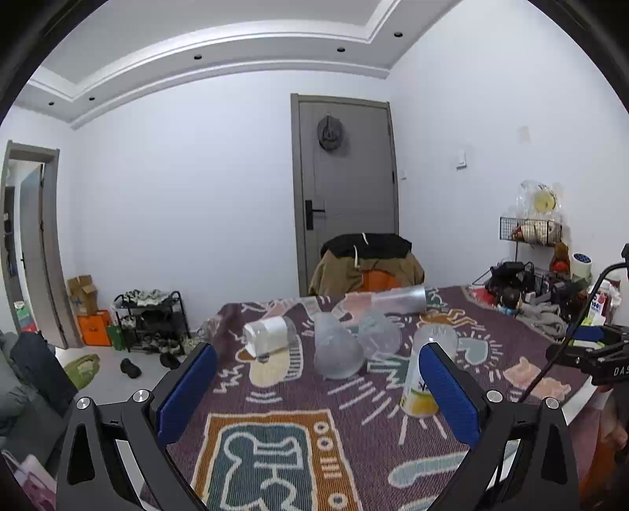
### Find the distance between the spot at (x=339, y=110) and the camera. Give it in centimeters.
Depth: 165.8 centimeters.

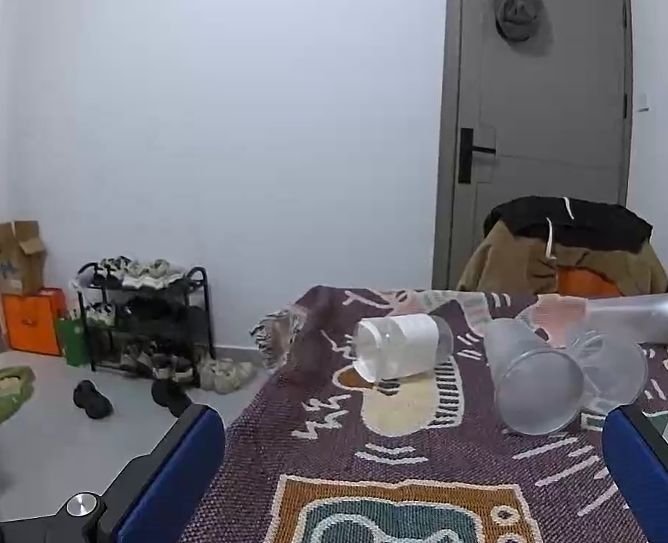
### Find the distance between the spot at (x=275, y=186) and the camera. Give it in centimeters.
Depth: 188.7 centimeters.

